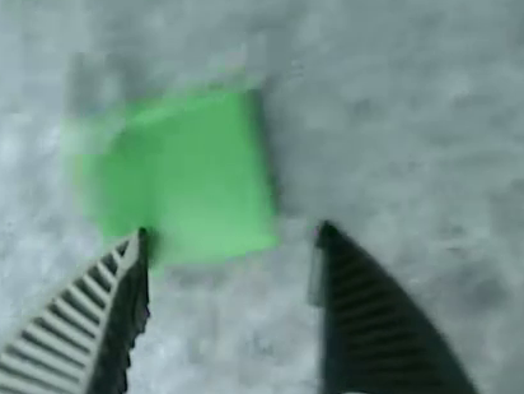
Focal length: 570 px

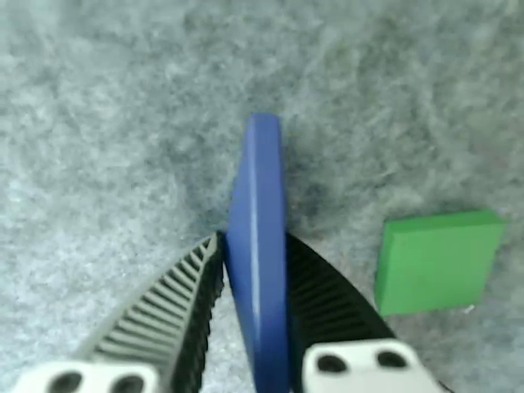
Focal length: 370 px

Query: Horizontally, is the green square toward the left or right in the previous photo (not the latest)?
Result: left
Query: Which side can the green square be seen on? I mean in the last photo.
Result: right
